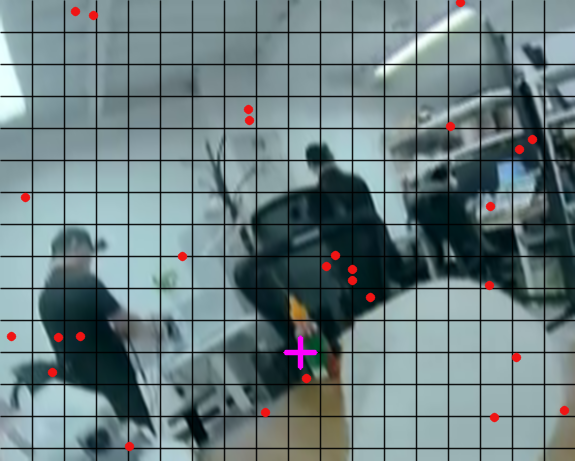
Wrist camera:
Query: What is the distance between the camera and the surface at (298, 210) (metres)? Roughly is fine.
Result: approximately 1.1 meters
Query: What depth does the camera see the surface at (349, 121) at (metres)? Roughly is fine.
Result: approximately 3.9 meters
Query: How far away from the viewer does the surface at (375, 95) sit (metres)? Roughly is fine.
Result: approximately 4.2 meters
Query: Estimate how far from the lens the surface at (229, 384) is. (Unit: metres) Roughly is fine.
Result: approximately 1.8 meters
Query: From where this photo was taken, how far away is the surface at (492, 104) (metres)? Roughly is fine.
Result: approximately 3.0 meters
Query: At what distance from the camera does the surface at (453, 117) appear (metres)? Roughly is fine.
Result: approximately 3.3 meters
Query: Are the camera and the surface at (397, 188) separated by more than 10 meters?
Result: no
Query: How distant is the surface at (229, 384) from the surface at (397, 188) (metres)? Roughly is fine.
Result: approximately 3.1 meters
